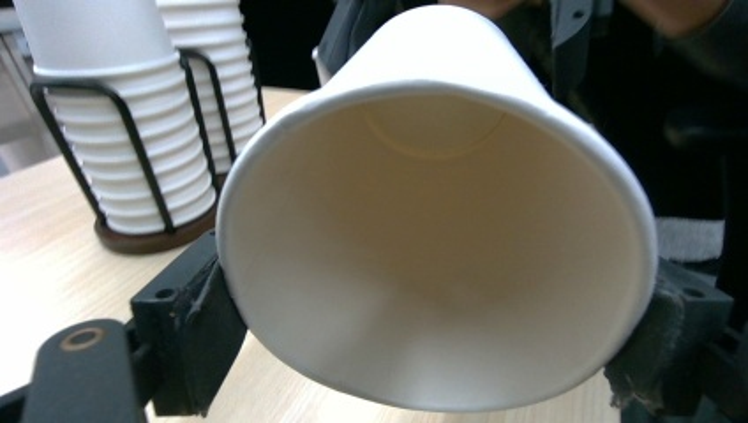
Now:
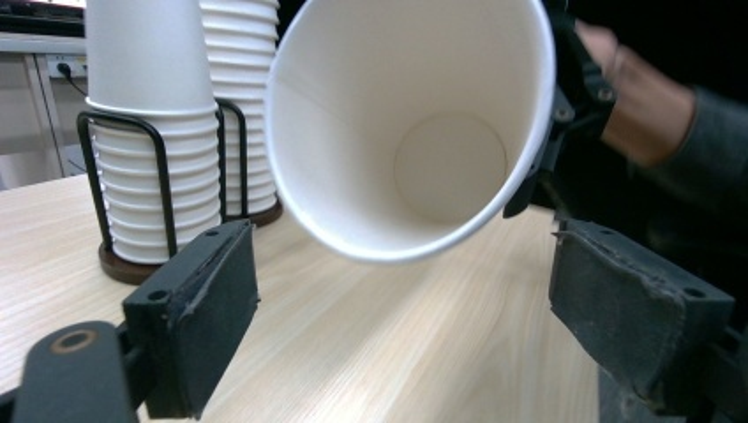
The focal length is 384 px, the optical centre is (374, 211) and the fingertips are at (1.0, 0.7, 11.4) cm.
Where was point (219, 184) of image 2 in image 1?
[200, 140]
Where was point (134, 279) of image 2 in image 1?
[134, 249]
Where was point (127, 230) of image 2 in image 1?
[115, 201]
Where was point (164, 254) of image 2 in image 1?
[158, 221]
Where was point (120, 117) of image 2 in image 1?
[74, 82]
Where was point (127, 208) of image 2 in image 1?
[108, 180]
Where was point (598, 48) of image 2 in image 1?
out of view
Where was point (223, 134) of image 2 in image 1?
[193, 86]
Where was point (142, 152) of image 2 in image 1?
[107, 118]
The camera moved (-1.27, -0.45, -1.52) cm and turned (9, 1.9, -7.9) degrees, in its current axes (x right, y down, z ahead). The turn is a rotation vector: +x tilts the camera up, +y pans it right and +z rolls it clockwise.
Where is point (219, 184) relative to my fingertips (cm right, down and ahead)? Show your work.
Match in image 1: (200, 140)
Lens distortion: small
Corrected for the turn = (200, 140) rotated by (-9, -1.9, 7.9) degrees = (196, 176)
Shift in x = 196 - 219 = -23 px
Pixels from centre = 196 - 374 = -178 px
Depth = (focal length · move right - pixels from centre · move ahead) / shift = (384 · (-1.27) - (-178) · (-1.52)) / (-23) = (-487.68 - 270.56) / (-23) = -758.24 / (-23) = 33.0 cm
Right of the camera = (x - centre x) · depth / focal length = (219 - 374) · 33.0 / 384 = -13.3 cm
Down from the camera = (y - centre y) · depth / focal length = (184 - 211) · 33.0 / 384 = -2.3 cm
Offset = (right, down, depth) - fingertips = (-13.3, -2.3, 33.0) - (1.0, 0.7, 11.4) = (-14.3, -3.0, 21.6) cm
Between the fingers? no
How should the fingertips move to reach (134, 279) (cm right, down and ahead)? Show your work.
Match in image 1: (134, 249)
Lens distortion: small
Corrected for the turn = (134, 249) rotated by (-9, -1.9, 7.9) degrees = (103, 276)
Shift in x = 103 - 134 = -31 px
Pixels from centre = 103 - 374 = -271 px
Depth = (focal length · move right - pixels from centre · move ahead) / shift = (384 · (-1.27) - (-271) · (-1.52)) / (-31) = (-487.68 - 411.92) / (-31) = -899.6 / (-31) = 29.0 cm
Right of the camera = (x - centre x) · depth / focal length = (134 - 374) · 29.0 / 384 = -18.1 cm
Down from the camera = (y - centre y) · depth / focal length = (279 - 211) · 29.0 / 384 = 5.1 cm
Offset = (right, down, depth) - fingertips = (-18.1, 5.1, 29.0) - (1.0, 0.7, 11.4) = (-19.1, 4.4, 17.6) cm
Between the fingers? no
